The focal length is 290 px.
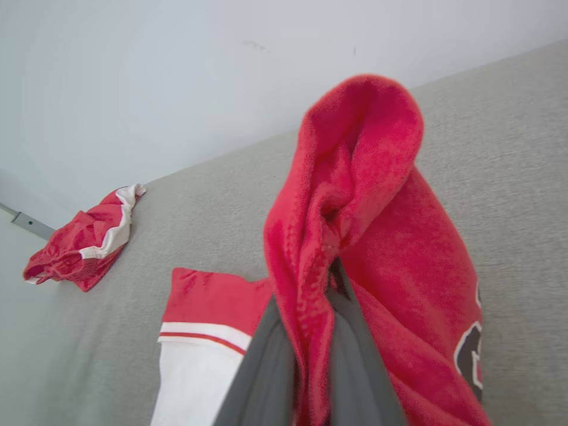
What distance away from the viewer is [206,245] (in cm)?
34.1

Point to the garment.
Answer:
(390, 236)

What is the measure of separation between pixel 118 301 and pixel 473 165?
41.6 cm

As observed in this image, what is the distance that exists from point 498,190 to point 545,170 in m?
0.034

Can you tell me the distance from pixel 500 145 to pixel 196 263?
12.25 inches

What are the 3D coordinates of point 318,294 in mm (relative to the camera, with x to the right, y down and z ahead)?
(9, 21, 75)

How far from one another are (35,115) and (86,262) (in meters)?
0.637

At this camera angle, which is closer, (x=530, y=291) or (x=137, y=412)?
(x=530, y=291)

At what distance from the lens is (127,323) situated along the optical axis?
339 mm

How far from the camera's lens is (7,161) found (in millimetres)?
1030

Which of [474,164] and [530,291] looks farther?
[474,164]

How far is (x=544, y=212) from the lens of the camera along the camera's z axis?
0.166 m

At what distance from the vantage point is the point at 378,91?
0.090 m

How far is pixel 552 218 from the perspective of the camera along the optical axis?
16.2cm

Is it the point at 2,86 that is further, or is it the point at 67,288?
the point at 2,86

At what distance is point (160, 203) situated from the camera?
0.499m

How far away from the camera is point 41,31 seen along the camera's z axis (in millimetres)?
624

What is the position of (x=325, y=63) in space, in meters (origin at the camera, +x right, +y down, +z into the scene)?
(0.075, -0.266, 0.530)
